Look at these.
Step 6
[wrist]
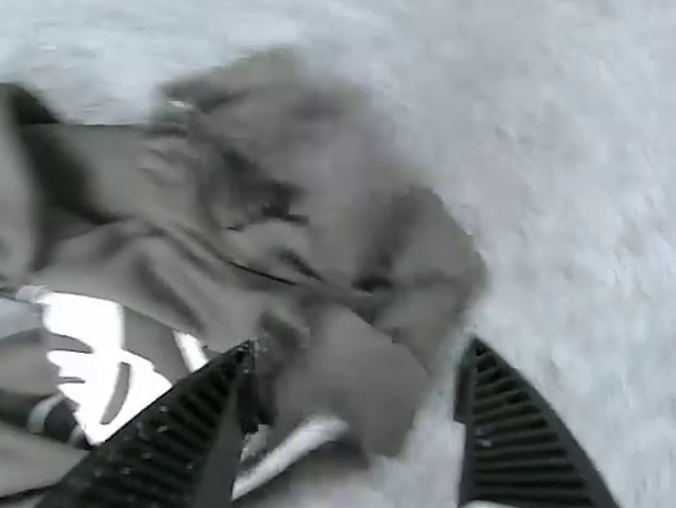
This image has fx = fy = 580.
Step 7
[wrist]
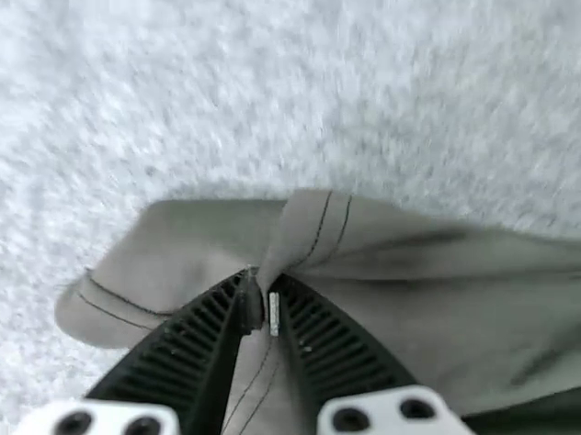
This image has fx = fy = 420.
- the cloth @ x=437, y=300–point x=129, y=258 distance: 12.1 cm
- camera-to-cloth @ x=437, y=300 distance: 16.6 cm
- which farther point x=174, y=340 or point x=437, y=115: Point x=437, y=115
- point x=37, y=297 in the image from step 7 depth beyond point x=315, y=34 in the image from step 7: 2.8 cm
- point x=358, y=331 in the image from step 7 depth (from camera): 9.9 cm
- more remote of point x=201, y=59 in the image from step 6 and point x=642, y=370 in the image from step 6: Point x=642, y=370 in the image from step 6
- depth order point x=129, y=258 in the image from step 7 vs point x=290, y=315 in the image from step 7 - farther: Point x=129, y=258 in the image from step 7
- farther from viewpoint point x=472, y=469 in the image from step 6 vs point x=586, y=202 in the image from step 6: Point x=586, y=202 in the image from step 6
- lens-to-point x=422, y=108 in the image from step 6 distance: 24.8 cm
